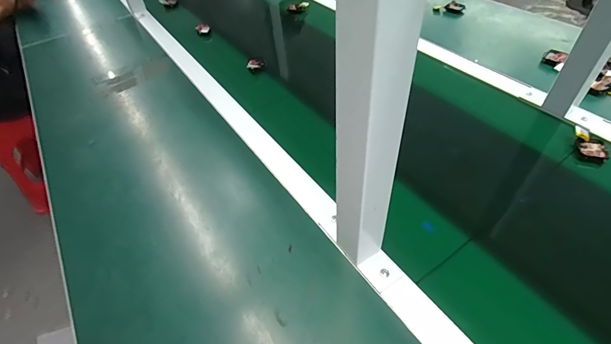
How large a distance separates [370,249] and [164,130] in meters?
0.434

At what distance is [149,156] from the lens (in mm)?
556

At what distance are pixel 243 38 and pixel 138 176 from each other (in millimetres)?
1272

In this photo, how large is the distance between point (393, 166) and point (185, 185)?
33.4 cm

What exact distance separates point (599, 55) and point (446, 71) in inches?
8.23

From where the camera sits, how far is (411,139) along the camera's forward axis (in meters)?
0.746

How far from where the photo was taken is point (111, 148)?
0.581m

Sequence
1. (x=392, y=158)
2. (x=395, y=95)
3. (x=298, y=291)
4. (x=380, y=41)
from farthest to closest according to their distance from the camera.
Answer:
1. (x=298, y=291)
2. (x=392, y=158)
3. (x=395, y=95)
4. (x=380, y=41)

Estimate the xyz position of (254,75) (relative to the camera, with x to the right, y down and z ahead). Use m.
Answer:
(-0.108, -0.206, 0.721)

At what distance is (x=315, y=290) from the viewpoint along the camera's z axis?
389 millimetres

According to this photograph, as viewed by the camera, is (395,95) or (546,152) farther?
(546,152)

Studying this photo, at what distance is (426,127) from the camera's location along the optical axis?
71.7 cm

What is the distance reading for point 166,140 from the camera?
1.950ft

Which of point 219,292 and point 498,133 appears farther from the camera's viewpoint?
point 498,133

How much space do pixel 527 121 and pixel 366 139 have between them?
493 millimetres

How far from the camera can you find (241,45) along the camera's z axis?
165.6 cm

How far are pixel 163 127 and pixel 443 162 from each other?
0.592 metres

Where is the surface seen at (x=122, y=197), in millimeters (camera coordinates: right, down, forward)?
(-273, 38, 505)

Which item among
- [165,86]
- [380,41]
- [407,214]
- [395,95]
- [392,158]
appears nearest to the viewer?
[380,41]

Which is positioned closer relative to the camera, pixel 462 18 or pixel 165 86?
pixel 165 86

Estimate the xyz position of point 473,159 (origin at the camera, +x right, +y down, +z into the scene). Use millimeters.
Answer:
(361, -26, 728)

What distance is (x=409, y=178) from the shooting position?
2.682 ft

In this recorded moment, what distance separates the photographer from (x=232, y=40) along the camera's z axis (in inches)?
62.32
